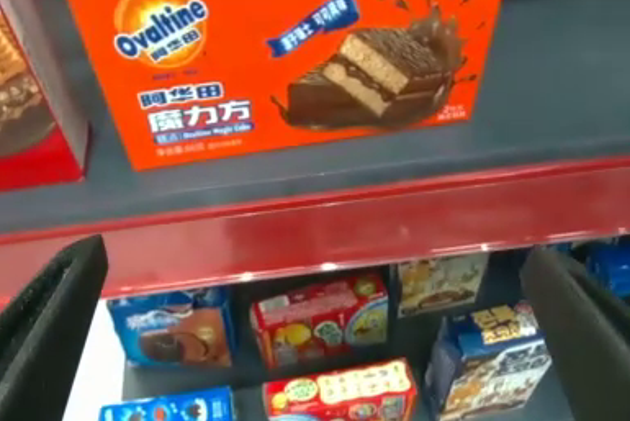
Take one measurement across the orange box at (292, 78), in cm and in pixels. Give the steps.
Physical size ≈ 16.4 cm
Opposite edges: (99, 78), (480, 78)
Size in the image = 480 - 99 = 381 px
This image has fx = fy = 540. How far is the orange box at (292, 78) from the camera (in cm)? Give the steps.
Depth = focal length · physical size / size in the image = 540 · 16.4 / 381 = 23.2 cm
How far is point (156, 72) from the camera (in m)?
0.213
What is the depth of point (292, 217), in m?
0.242
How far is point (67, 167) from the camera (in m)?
0.245
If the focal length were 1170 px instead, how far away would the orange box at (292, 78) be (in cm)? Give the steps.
Depth = focal length · physical size / size in the image = 1170 · 16.4 / 381 = 50.4 cm
